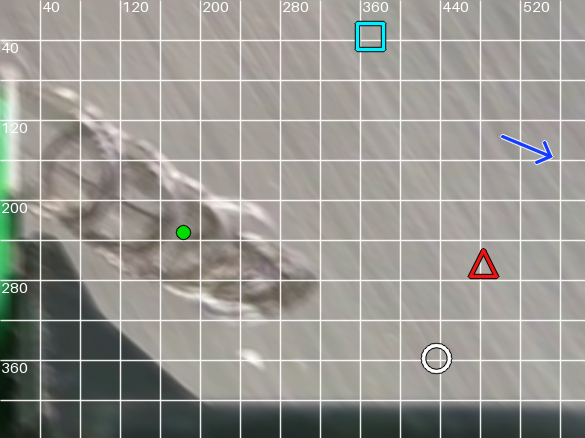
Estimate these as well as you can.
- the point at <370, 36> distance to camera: 0.597 meters
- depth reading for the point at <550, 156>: 0.625 meters
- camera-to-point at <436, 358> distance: 0.588 meters
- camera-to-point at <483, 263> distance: 0.604 meters
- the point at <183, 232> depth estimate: 0.152 meters
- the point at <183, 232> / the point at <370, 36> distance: 0.463 meters
